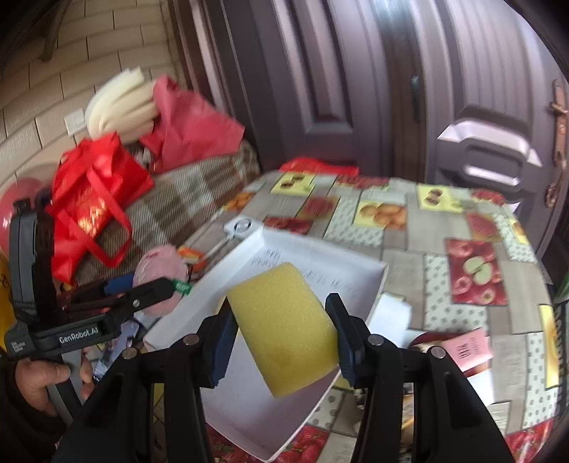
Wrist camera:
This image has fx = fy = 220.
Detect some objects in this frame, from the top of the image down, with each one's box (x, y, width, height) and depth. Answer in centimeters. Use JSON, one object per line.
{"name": "red plastic bag", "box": [140, 76, 104, 97], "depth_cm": 54.8}
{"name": "red plastic bag", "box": [279, 157, 81, 19], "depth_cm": 91.5}

